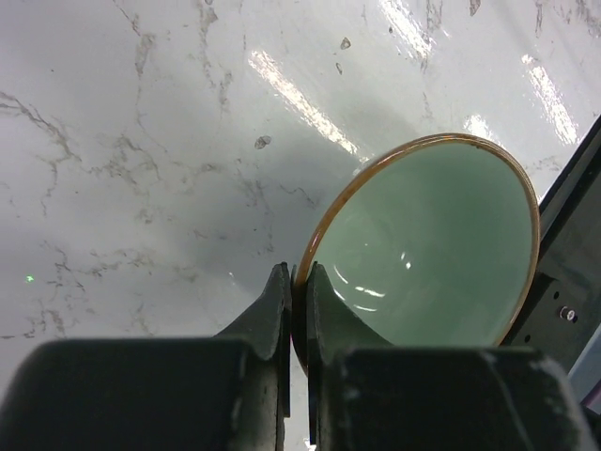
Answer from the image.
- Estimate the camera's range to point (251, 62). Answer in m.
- 0.161 metres
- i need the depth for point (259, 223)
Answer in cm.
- 17.8 centimetres
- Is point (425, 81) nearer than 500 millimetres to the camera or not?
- yes
